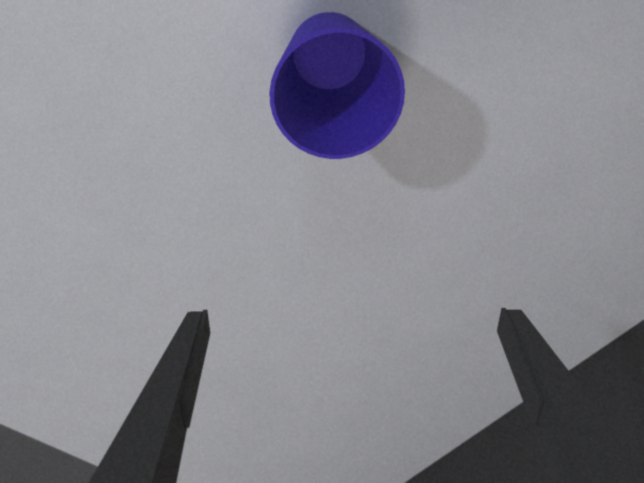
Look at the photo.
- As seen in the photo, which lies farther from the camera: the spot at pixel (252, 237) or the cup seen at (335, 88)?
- The spot at pixel (252, 237) is the farther one.
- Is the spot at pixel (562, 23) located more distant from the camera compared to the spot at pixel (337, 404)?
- no
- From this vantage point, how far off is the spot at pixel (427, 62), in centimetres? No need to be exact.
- It's 49 centimetres away.
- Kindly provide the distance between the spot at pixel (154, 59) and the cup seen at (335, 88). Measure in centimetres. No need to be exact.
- It comes to 15 centimetres.
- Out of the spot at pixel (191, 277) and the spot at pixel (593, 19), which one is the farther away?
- I think the spot at pixel (191, 277).
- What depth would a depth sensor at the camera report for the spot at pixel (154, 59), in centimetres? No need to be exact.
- Approximately 48 centimetres.
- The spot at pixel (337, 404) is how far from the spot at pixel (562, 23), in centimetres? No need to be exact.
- I'd say 46 centimetres.
